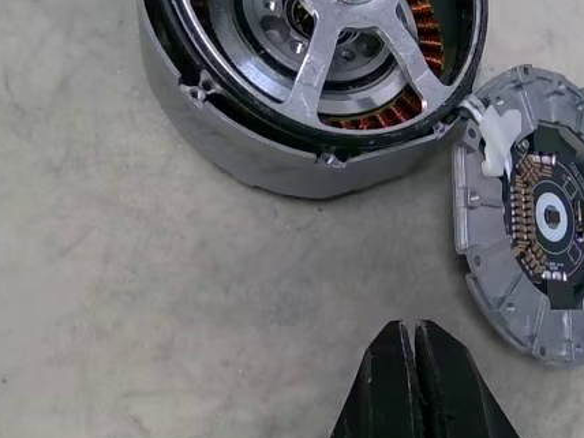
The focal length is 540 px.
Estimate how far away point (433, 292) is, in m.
0.15
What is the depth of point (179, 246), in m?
0.13
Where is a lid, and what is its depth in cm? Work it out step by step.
Position in the image: (550, 227)
Edges: (536, 68), (562, 362)
Size in the image = sqrt((562 - 536)^2 + (362 - 68)^2) = 295 px
Actual size ≈ 8.4 cm
Distance from the camera = focal length * actual size / size in the image = 540 * 8.4 / 295 = 15.4 cm
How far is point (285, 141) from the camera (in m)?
0.12
